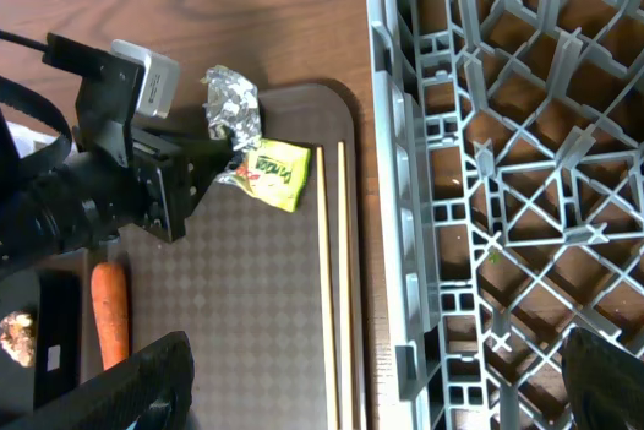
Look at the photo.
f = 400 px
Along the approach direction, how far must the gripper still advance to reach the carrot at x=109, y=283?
247 millimeters.

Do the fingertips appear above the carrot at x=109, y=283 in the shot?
No.

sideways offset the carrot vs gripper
Left: 265 millimeters.

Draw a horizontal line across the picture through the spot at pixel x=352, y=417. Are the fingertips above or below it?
Above.

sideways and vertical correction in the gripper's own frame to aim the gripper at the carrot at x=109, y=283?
Left: 265 millimeters, down: 144 millimeters.

